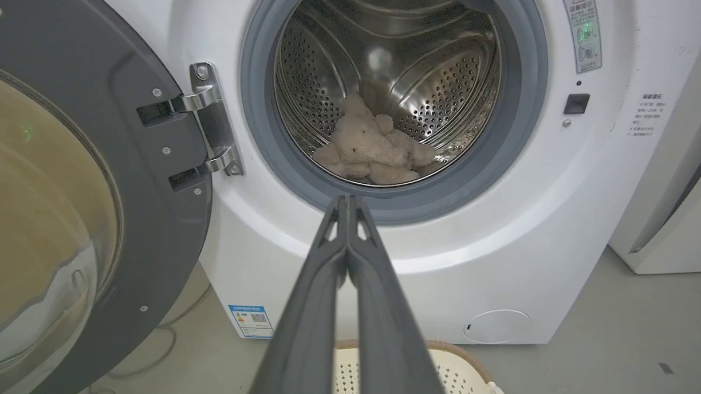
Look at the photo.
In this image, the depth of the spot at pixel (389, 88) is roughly 0.670 m.
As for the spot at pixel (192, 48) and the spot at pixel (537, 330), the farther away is the spot at pixel (537, 330).
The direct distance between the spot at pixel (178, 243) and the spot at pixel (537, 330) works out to 0.592 m.
